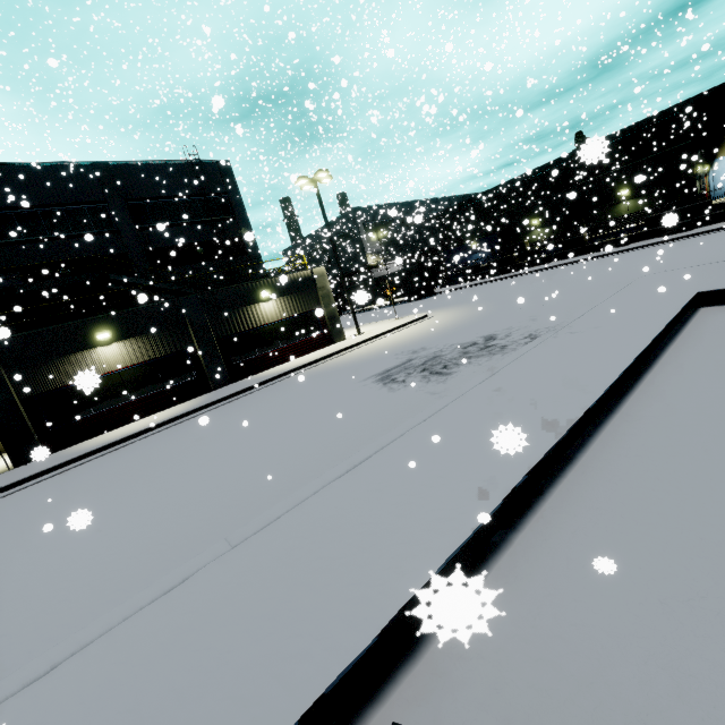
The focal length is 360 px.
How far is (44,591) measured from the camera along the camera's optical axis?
18.2 feet

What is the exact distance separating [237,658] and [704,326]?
11533 mm

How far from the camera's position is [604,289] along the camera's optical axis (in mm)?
16078

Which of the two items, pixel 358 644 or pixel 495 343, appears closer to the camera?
pixel 358 644

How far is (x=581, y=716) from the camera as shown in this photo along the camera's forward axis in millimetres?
2469

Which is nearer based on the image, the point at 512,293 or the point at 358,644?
the point at 358,644

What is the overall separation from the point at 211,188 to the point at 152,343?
1542 cm

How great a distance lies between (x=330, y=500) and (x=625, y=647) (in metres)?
3.45

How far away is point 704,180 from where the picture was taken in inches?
1256

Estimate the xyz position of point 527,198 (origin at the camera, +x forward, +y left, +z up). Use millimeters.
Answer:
(45531, -20702, 20560)

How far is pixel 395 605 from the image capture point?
3.19 m

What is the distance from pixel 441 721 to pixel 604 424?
495 centimetres

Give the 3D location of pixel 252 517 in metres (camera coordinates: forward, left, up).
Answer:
(5.88, 1.79, -2.51)

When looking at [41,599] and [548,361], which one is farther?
[548,361]

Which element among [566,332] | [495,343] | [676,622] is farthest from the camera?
[495,343]

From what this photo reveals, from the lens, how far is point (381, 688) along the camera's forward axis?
3.01 m

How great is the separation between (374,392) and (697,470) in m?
7.46

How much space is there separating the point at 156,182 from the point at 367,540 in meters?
28.8

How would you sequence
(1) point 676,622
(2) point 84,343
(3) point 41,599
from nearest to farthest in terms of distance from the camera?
1. (1) point 676,622
2. (3) point 41,599
3. (2) point 84,343

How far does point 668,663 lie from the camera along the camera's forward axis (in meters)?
2.62

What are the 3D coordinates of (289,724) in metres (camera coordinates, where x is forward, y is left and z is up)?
(2.51, 0.51, -2.51)

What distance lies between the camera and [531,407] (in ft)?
20.4

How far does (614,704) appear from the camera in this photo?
2484 mm
